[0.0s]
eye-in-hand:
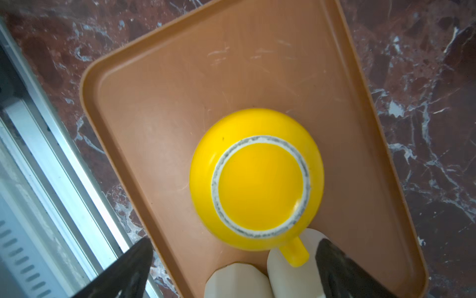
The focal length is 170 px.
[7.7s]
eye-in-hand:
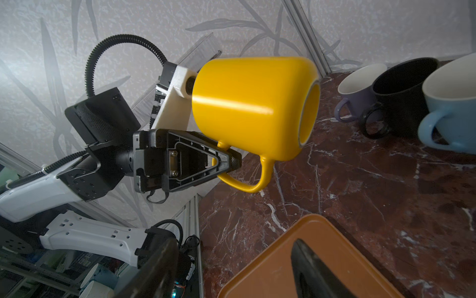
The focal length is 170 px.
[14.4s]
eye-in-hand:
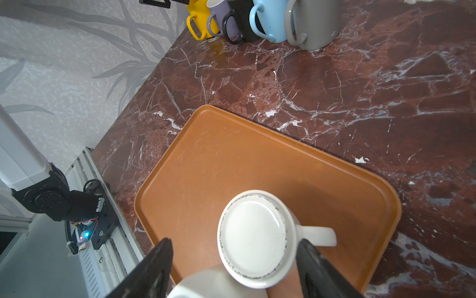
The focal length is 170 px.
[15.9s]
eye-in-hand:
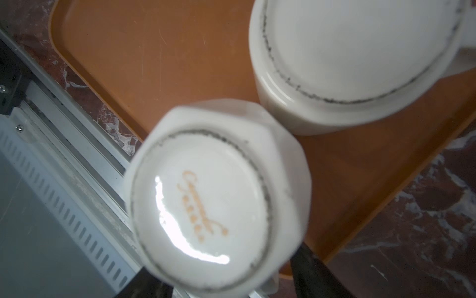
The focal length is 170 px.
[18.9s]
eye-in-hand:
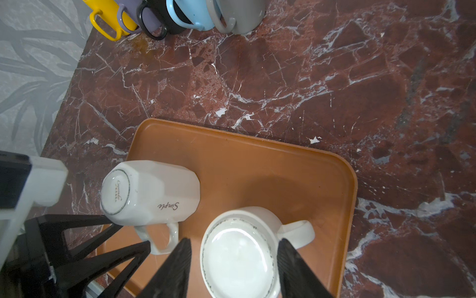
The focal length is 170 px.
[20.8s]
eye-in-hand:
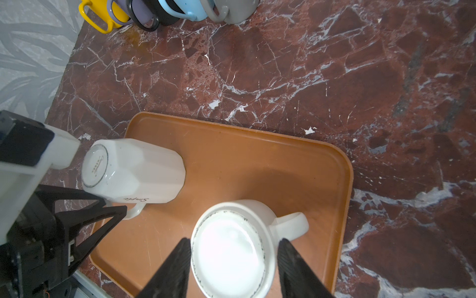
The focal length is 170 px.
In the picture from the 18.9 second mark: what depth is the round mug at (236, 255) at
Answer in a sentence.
The camera's distance to the round mug at (236, 255) comes out to 15.4cm.
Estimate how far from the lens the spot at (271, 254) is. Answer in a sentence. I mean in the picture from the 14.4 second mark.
The distance between the lens and the spot at (271, 254) is 14.8cm.
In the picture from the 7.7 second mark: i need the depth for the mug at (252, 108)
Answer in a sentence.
From the lens, the mug at (252, 108) is about 12.4cm away.
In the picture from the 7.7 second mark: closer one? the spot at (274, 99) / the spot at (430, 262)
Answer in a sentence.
Between the spot at (430, 262) and the spot at (274, 99), the nearer to the camera turns out to be the spot at (274, 99).
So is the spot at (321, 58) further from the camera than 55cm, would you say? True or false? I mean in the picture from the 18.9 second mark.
False.
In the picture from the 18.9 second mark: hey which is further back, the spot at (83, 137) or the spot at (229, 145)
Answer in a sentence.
From the camera's viewpoint, the farther of the spot at (83, 137) and the spot at (229, 145) is the spot at (83, 137).
